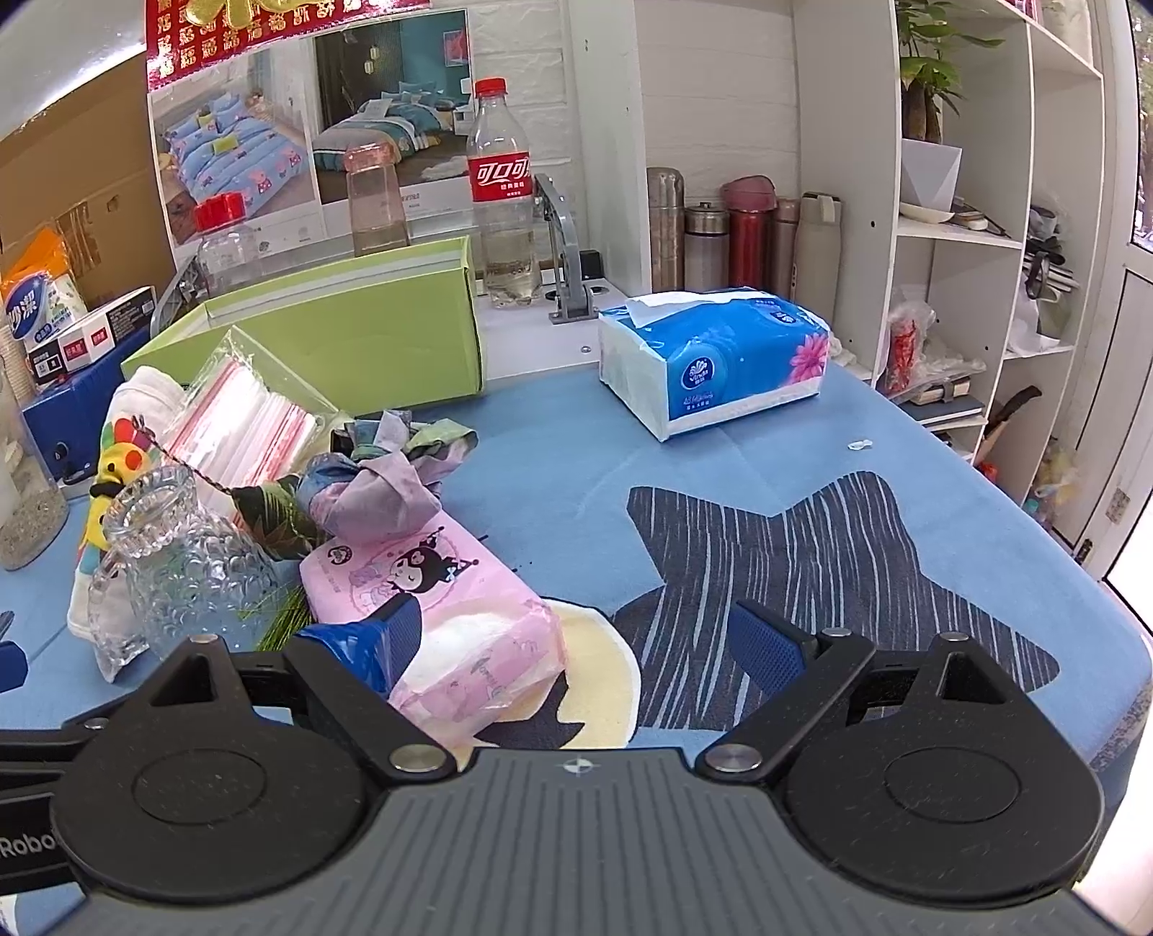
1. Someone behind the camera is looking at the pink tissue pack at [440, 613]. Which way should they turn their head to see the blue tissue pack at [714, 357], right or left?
right
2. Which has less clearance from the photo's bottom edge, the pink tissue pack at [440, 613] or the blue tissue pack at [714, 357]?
the pink tissue pack
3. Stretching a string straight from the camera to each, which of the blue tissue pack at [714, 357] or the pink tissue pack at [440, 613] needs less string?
the pink tissue pack
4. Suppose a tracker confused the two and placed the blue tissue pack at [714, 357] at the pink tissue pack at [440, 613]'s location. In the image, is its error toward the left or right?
left
